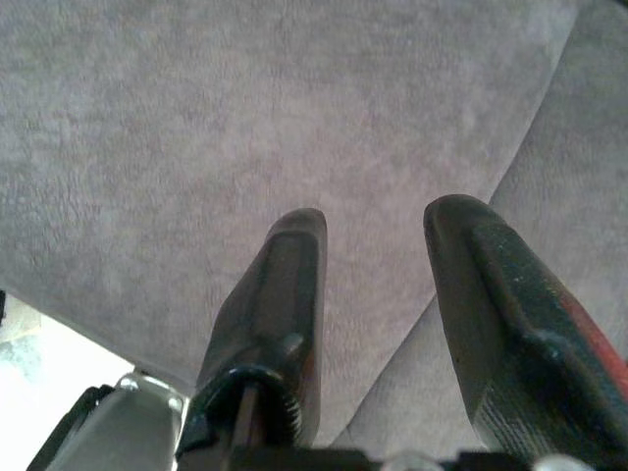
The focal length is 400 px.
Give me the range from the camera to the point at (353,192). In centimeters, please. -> approx. 26.3 centimeters
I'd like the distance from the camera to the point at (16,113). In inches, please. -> approx. 8.9 inches
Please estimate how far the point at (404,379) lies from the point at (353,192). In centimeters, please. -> approx. 14.0 centimeters
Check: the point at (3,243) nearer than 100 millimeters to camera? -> no
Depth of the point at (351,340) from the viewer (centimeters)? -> approx. 27.3 centimeters
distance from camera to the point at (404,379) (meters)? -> approx. 0.287 meters
